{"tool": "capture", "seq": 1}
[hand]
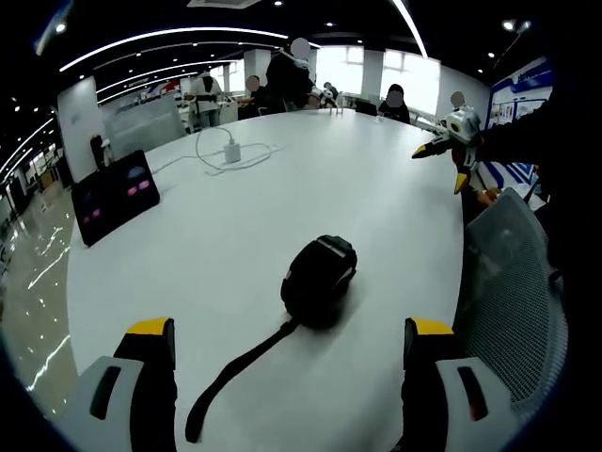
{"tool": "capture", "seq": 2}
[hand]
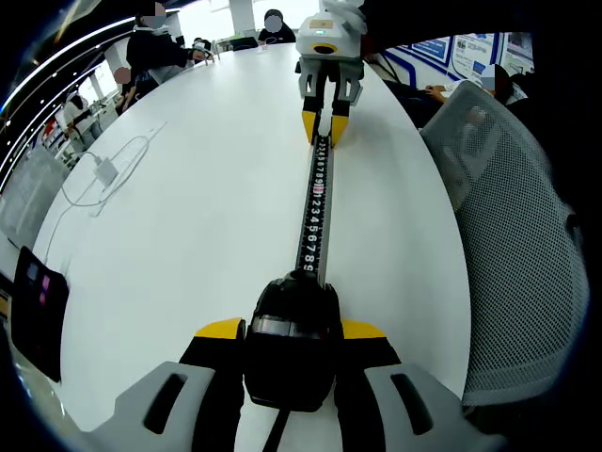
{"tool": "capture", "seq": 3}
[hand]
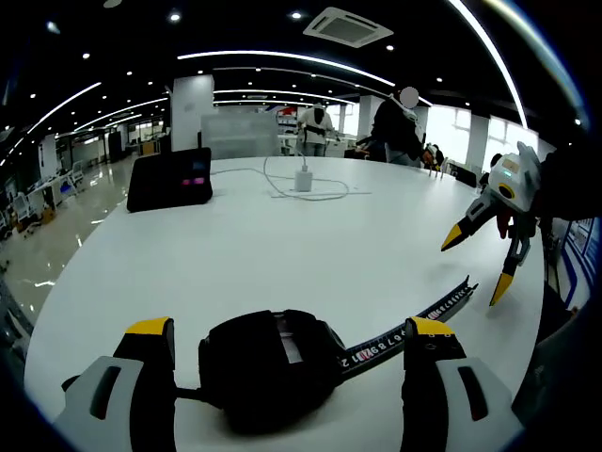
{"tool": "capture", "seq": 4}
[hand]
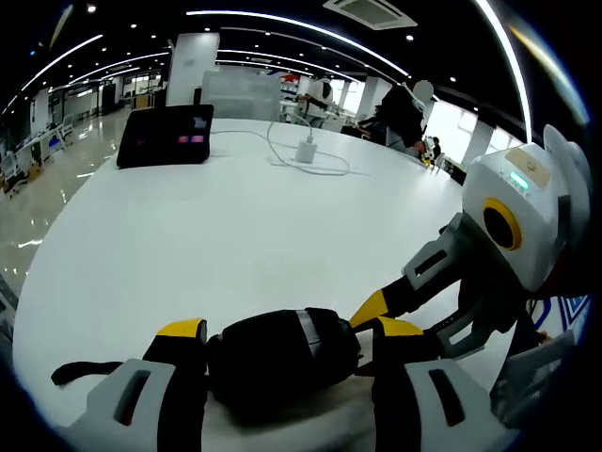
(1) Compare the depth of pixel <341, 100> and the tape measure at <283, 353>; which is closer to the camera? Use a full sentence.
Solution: Comparing pixel <341, 100> and the tape measure at <283, 353>, the smaller distance from the camera belongs to the tape measure at <283, 353>.
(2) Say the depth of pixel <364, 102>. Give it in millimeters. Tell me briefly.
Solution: In this image, the depth of pixel <364, 102> is roughly 5373mm.
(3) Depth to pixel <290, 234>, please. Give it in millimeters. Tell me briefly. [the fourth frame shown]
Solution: From the lens, pixel <290, 234> is about 275mm away.
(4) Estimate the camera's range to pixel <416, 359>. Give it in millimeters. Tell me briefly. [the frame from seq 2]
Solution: The estimated depth of pixel <416, 359> from the camera is 135mm.
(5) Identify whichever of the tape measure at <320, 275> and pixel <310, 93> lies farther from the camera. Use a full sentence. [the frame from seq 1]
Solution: Out of the tape measure at <320, 275> and pixel <310, 93>, the one further from the camera is pixel <310, 93>.
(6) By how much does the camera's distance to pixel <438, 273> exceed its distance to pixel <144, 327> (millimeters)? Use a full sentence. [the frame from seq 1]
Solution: Compared with pixel <144, 327>, pixel <438, 273> is farther from the lens by 186mm.
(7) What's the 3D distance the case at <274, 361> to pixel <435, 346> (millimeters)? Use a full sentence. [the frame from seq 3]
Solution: The direct distance between the case at <274, 361> and pixel <435, 346> works out to 76mm.
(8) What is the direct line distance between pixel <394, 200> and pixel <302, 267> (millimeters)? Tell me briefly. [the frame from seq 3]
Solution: The straight-line distance between pixel <394, 200> and pixel <302, 267> is 428mm.
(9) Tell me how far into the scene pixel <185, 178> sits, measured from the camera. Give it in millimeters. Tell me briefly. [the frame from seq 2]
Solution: Along the camera's viewing axis, pixel <185, 178> is 263mm out.
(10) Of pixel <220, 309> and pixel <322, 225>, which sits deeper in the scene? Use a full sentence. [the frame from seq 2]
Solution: Between pixel <220, 309> and pixel <322, 225>, the one lying at greater depth is pixel <322, 225>.
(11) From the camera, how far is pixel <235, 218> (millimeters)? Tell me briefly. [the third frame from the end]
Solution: Pixel <235, 218> sits 220mm from the camera.
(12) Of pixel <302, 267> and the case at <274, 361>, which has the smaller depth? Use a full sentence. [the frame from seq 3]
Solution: Between pixel <302, 267> and the case at <274, 361>, the one that comes first in depth is the case at <274, 361>.
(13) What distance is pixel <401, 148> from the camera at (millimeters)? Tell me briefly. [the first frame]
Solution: The camera is separated from pixel <401, 148> by 788mm.
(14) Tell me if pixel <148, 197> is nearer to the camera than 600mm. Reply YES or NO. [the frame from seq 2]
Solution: YES
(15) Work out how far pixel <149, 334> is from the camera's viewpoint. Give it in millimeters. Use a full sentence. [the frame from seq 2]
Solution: Relative to the camera, pixel <149, 334> sits at a depth of 151mm.
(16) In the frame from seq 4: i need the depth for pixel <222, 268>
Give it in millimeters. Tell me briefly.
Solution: From the lens, pixel <222, 268> is about 204mm away.
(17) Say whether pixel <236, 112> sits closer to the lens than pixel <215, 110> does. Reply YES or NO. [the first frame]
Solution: NO
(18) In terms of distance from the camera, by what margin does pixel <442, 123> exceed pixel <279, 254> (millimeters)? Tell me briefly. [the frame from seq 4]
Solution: The range offset of pixel <442, 123> beyond pixel <279, 254> is 3919mm.
